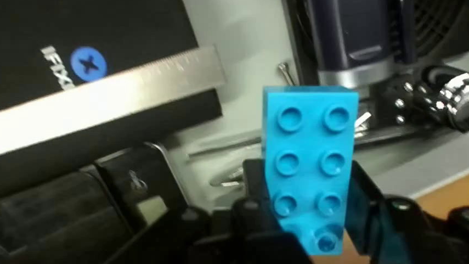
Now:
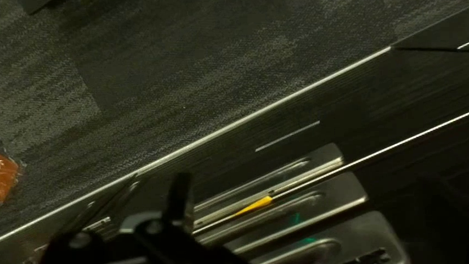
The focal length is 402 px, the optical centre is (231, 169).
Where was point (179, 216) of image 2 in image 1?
on the gripper
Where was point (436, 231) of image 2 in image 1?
on the gripper
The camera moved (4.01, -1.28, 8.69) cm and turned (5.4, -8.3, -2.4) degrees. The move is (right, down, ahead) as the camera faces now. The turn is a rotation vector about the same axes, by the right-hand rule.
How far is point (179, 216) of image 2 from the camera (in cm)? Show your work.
Same point in image 1: it moves with the camera, so can't triangulate
Depth ≈ 12.5 cm
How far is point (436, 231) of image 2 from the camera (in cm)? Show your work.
Same point in image 1: it moves with the camera, so can't triangulate
Depth ≈ 14.3 cm
